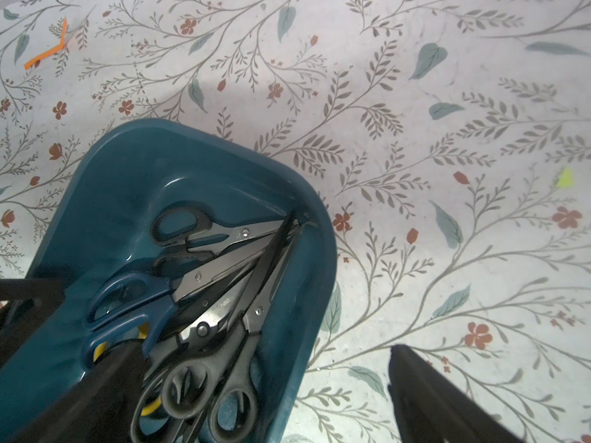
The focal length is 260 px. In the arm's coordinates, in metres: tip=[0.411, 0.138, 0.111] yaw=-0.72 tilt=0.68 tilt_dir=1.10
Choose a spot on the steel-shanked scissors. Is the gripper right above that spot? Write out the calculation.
Steel-shanked scissors: pixel (194, 383)
Spot straight below the gripper: (290, 315)
Gap right in the picture ≈ -0.067 m
Gap up in the picture ≈ -0.043 m
Picture right, in the arm's axes = (cos(yaw), sin(yaw)) = (cos(-0.72), sin(-0.72)) = (0.752, -0.659)
Picture up, in the arm's axes = (-sin(yaw), cos(yaw)) = (0.659, 0.752)
Move = gap right × picture right + gap up × picture up = -0.067 × (0.752, -0.659) + (-0.043) × (0.659, 0.752) = (-0.079, 0.012) m
New position = tip + move = (0.411, 0.138) + (-0.079, 0.012) = (0.332, 0.150) m
Length of the move = √((-0.079)² + 0.012²) = 0.080 m
Lined up (within 0.02 m)? 0.080 ≥ 0.02, so no
